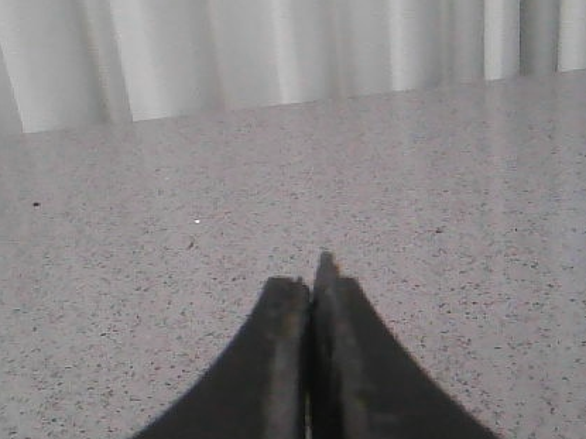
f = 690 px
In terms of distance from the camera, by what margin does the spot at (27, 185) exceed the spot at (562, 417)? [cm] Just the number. 33.7
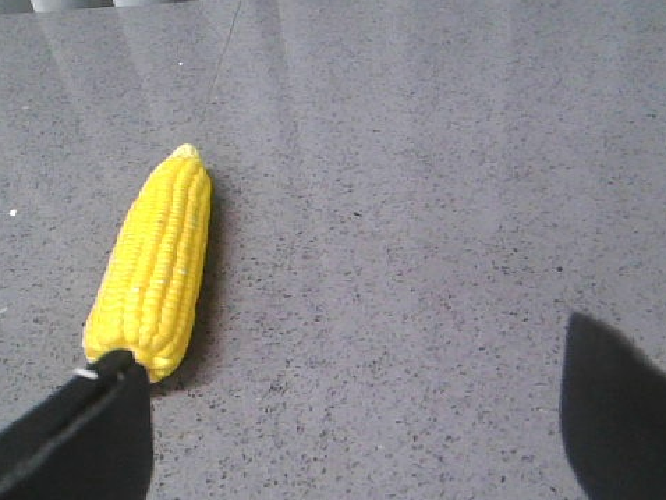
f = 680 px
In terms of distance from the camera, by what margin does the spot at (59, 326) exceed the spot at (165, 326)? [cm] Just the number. 6.1
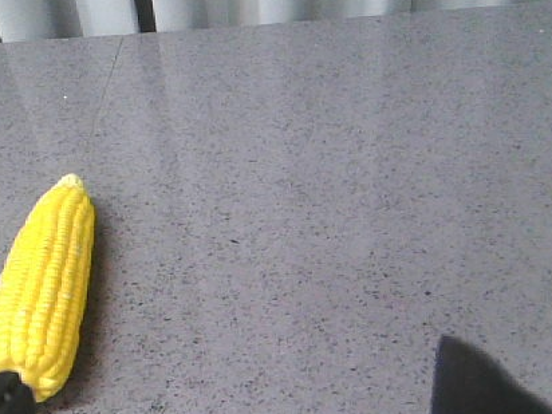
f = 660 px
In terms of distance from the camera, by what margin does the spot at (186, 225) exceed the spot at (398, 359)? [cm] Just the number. 9.6
